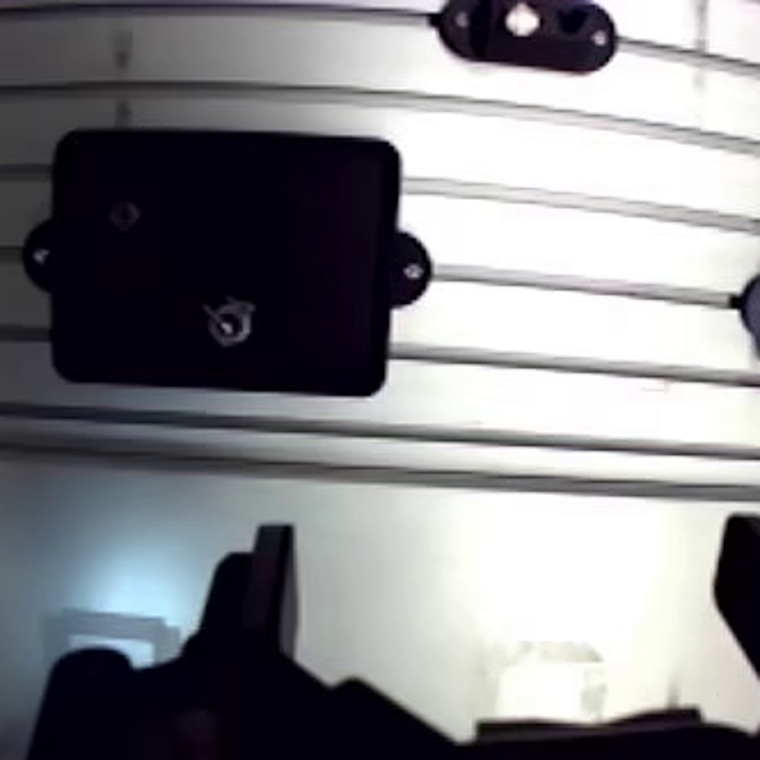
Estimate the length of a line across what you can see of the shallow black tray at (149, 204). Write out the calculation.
True size: about 15.1 cm
Edge pixels: (219, 387), (232, 131)
Size in the image = sqrt((232 - 219)^2 + (387 - 131)^2) = 256 px
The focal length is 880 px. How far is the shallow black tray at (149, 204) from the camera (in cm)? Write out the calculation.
Depth = focal length * true size / size in the image = 880 * 15.1 / 256 = 51.9 cm
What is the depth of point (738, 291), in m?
0.516
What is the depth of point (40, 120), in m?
0.479
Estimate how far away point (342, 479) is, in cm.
53.8
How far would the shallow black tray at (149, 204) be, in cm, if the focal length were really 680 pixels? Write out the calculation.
Depth = focal length * true size / size in the image = 680 * 15.1 / 256 = 40.1 cm
